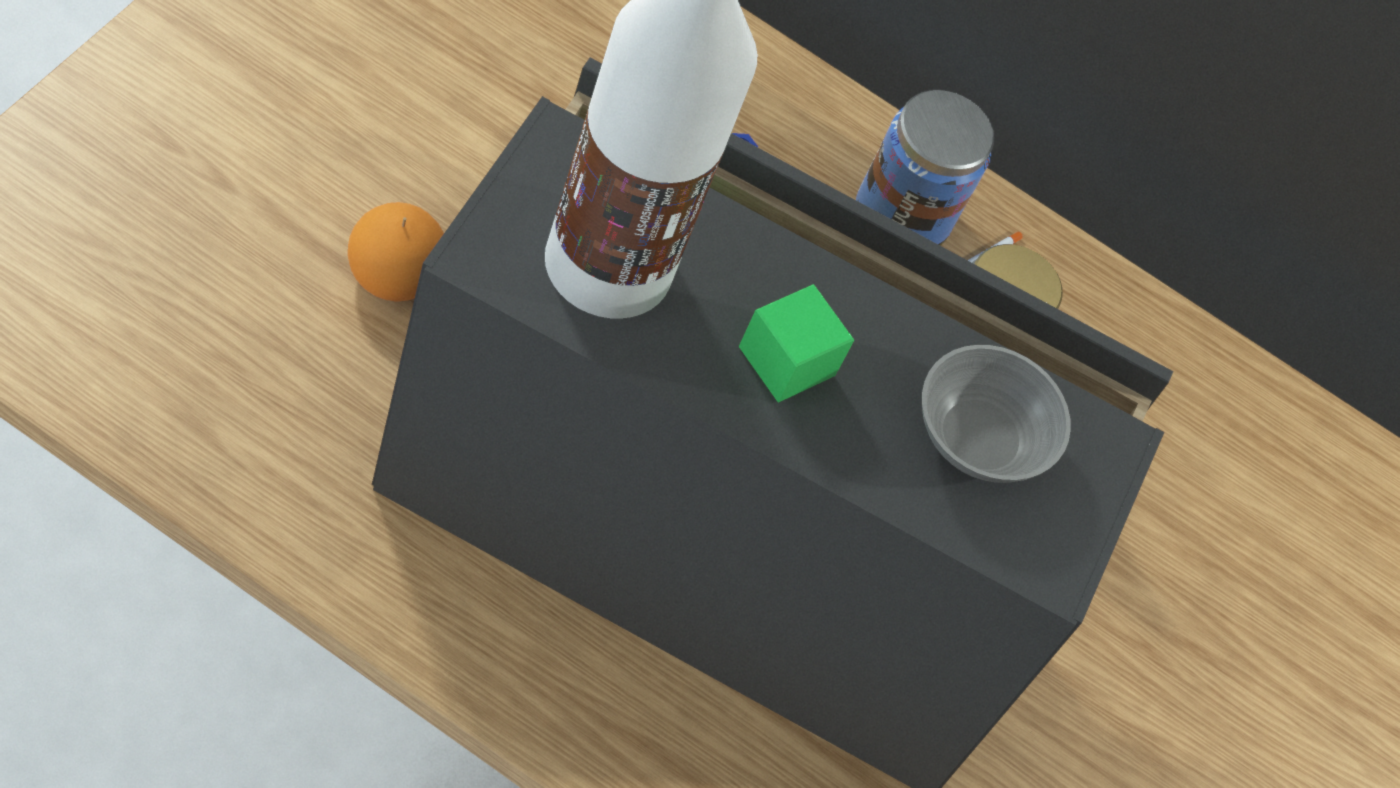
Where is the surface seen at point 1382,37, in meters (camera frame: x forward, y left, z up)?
(1.920, -0.560, 0.293)

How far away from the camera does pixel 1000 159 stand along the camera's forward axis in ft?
7.412

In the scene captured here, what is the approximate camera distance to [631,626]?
1.779 metres

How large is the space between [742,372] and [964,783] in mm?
423

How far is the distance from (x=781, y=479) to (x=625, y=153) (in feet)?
0.848

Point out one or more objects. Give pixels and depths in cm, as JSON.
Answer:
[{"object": "jar", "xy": [929, 163], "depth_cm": 193.1}]

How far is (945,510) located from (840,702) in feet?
0.807

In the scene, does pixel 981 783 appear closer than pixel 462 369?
No

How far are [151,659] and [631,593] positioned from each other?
3.530 ft

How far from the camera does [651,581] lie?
67.54 inches

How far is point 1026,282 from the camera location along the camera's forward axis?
6.251ft

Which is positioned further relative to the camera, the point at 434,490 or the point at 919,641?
the point at 434,490

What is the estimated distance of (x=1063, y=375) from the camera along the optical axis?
5.511 feet

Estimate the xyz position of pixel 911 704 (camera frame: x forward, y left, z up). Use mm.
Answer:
(1683, -152, -223)

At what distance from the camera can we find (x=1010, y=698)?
1.618m

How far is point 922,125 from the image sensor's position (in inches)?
76.55

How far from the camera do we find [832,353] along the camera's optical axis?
5.029 feet

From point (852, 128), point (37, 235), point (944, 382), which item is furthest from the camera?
point (852, 128)
